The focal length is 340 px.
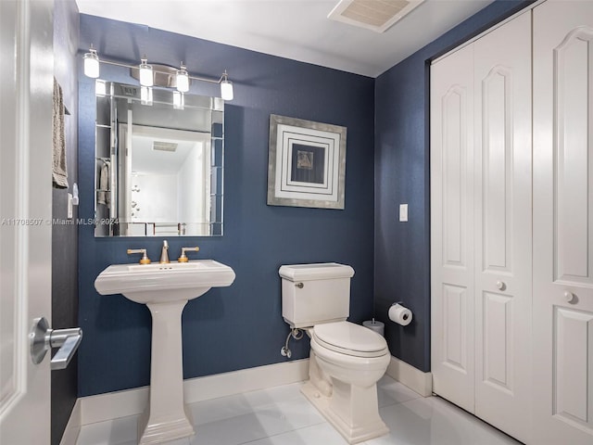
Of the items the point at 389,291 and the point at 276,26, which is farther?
the point at 389,291

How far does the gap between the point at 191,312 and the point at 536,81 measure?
230 centimetres

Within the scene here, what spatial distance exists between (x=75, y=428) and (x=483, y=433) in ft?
7.09

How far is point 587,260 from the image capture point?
1.49 meters

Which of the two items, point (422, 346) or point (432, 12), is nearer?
point (432, 12)

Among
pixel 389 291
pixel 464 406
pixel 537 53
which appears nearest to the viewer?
pixel 537 53

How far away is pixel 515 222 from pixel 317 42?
1.62 metres

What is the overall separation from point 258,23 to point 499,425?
264cm

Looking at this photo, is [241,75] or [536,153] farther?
[241,75]

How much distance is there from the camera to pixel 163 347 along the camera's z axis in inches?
72.9

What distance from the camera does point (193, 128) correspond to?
222 cm

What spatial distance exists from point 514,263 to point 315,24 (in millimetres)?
1759

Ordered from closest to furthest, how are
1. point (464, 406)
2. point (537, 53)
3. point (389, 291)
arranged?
1. point (537, 53)
2. point (464, 406)
3. point (389, 291)

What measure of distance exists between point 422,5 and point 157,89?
5.29 feet

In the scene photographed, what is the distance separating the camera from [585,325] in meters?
1.50

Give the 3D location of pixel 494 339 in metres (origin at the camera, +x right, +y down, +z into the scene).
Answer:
(1.09, 0.64, 1.89)

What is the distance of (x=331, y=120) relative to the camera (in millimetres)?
2633

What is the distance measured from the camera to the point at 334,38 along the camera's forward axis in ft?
7.31

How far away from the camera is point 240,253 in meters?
2.33

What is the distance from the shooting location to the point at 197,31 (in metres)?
2.14

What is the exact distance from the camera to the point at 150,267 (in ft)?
6.43

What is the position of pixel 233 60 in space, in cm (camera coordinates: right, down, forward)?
(-43, -109, 231)

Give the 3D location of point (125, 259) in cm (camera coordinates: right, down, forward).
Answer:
(-102, 22, 205)
